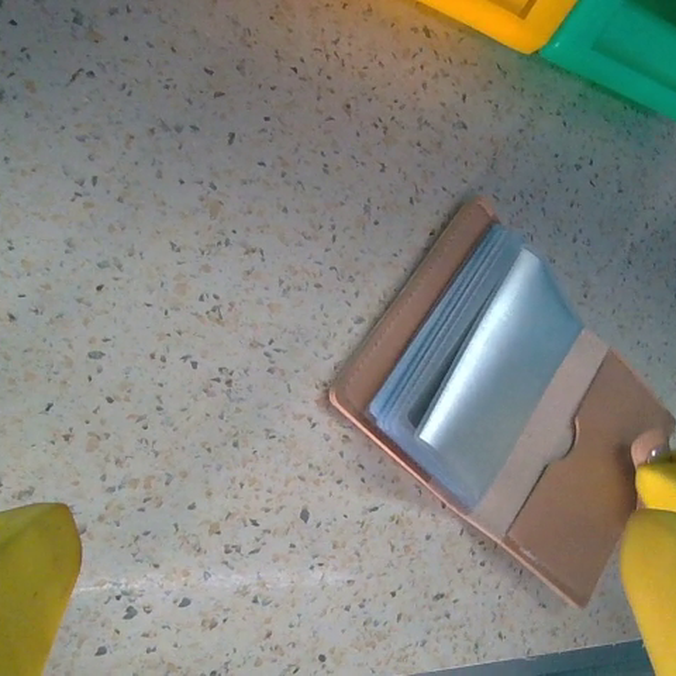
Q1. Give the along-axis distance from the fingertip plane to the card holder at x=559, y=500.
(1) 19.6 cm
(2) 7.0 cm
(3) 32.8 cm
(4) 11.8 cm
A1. 4

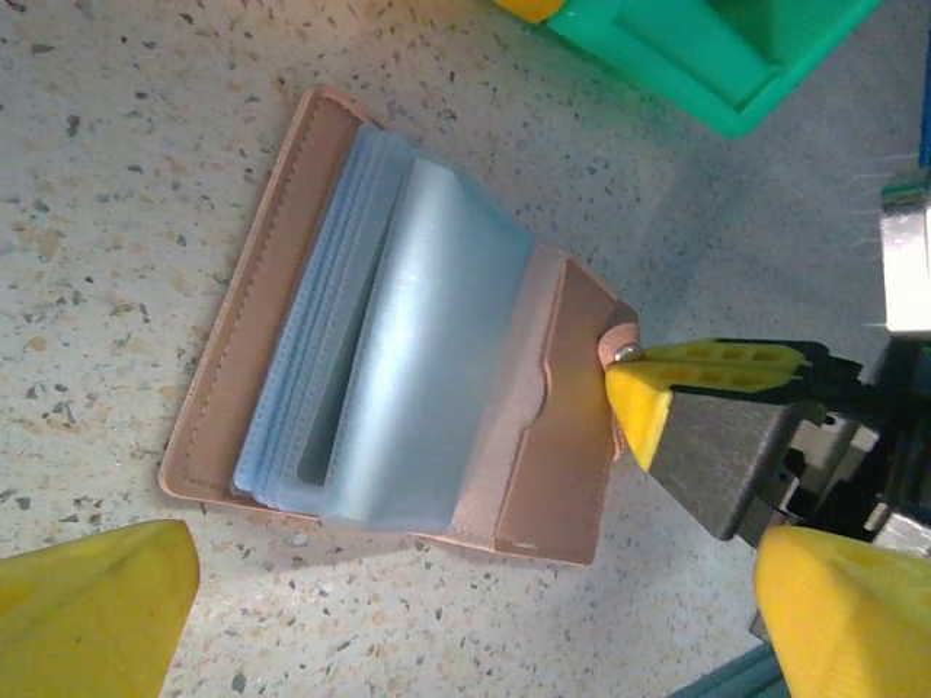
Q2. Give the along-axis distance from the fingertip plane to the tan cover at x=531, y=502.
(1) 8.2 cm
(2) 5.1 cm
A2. 1

